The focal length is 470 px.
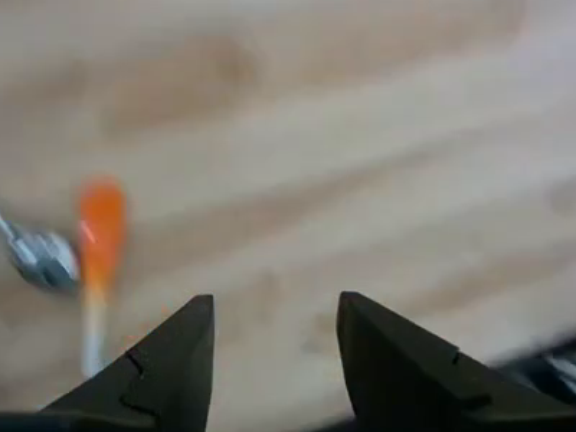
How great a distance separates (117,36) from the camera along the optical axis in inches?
7.51

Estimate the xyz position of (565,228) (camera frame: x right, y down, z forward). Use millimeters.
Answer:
(179, 8, 325)

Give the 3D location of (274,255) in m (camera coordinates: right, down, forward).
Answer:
(-0.008, 0.022, 0.261)

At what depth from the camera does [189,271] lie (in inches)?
9.79

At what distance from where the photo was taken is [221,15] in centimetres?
20.1

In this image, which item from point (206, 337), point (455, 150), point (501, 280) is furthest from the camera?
point (501, 280)

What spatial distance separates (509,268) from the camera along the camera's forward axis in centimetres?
32.5

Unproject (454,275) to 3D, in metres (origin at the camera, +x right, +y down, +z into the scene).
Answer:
(0.106, 0.039, 0.312)

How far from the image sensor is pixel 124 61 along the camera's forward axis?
7.70 inches

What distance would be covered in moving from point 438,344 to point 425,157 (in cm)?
19.9

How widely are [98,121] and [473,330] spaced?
0.931ft

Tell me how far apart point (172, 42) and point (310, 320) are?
178mm

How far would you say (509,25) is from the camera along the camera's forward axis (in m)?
0.249

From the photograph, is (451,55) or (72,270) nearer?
(72,270)

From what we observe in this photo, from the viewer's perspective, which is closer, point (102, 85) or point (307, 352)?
point (102, 85)

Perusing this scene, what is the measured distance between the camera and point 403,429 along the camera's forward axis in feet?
0.247

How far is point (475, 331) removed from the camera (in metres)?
0.343

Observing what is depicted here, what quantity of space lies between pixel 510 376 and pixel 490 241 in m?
0.133

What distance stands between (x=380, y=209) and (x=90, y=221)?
0.157 metres

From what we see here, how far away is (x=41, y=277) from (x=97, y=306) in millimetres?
32

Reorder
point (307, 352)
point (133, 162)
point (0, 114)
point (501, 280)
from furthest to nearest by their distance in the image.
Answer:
point (501, 280)
point (307, 352)
point (133, 162)
point (0, 114)

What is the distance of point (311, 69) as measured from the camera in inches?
8.84

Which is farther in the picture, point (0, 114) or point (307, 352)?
point (307, 352)
